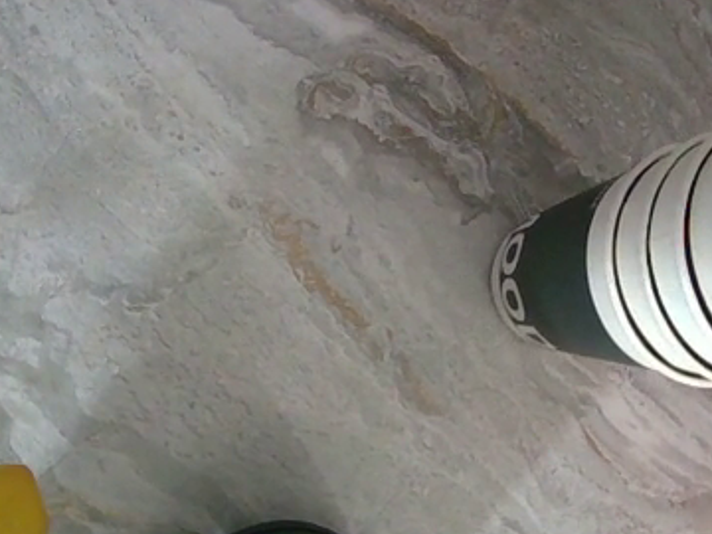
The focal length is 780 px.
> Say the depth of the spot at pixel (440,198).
363 mm
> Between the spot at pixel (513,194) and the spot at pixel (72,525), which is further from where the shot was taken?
the spot at pixel (513,194)
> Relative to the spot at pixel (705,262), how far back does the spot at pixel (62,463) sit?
110 mm
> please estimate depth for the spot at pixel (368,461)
352 mm
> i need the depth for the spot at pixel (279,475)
341 mm
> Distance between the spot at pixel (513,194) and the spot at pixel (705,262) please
171 mm
